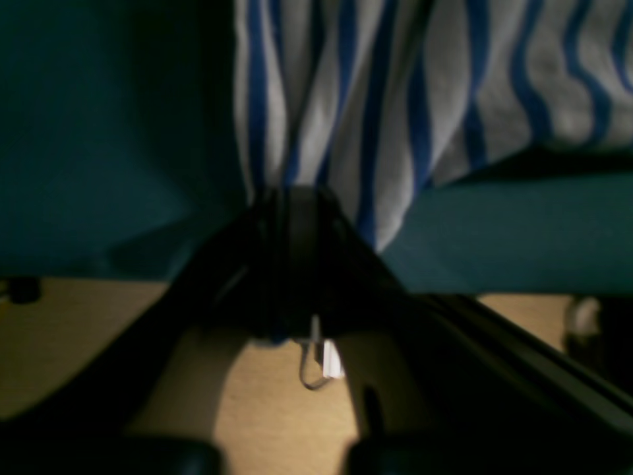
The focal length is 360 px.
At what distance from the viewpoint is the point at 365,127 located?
127mm

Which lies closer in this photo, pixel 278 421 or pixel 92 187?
pixel 92 187

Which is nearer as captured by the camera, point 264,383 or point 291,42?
point 291,42

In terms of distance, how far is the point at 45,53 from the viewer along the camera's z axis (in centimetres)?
11.6

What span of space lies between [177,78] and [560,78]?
138 mm

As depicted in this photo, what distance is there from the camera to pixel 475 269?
157 mm

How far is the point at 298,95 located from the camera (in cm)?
12.3

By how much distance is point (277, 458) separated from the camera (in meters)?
1.019

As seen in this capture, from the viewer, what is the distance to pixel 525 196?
0.152 metres

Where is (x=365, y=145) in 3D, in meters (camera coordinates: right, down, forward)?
(0.017, -0.032, 0.127)

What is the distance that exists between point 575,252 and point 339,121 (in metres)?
0.118

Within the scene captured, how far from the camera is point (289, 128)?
0.404 ft

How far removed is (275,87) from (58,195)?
89 millimetres

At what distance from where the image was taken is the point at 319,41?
0.121 metres

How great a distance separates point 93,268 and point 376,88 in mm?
125

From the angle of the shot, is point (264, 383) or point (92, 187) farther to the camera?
point (264, 383)

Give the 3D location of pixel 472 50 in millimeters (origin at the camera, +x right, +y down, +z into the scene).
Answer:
(53, -63, 125)
